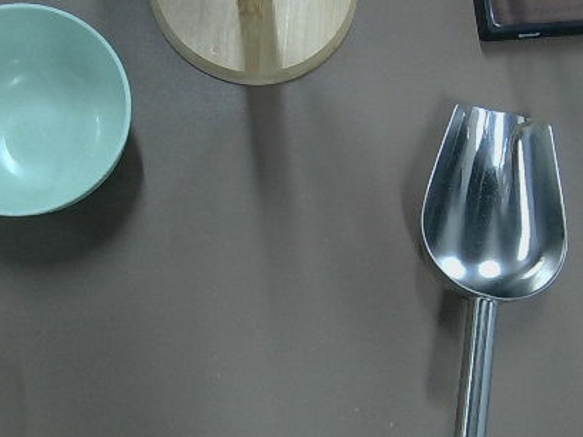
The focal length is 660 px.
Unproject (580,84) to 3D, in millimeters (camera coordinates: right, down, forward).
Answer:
(215, -99, 494)

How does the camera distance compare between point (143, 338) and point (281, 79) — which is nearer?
point (143, 338)

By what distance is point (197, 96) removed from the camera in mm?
472

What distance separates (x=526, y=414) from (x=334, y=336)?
143 mm

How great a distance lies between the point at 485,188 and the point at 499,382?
0.13 m

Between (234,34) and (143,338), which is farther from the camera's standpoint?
(234,34)

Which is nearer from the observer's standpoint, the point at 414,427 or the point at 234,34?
the point at 414,427

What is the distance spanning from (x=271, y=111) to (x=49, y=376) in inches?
9.31

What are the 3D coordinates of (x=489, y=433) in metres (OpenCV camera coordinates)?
(0.135, 0.147, 0.444)

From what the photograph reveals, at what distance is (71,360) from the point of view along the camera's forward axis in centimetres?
43.4

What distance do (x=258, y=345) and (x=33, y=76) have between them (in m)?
0.24

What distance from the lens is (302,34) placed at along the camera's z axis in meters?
0.47

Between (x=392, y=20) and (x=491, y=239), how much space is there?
7.00 inches

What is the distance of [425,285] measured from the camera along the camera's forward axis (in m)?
0.46

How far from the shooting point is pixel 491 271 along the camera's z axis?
17.23 inches

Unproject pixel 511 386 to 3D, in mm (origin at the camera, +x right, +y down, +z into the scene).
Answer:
(151, 116, 451)

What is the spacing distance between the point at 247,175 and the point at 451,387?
8.02 inches

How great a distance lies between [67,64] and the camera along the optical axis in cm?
44.6

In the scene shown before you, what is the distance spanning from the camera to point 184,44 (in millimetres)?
469

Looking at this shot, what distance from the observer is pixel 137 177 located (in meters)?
0.46

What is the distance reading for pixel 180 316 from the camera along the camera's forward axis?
44.4 centimetres
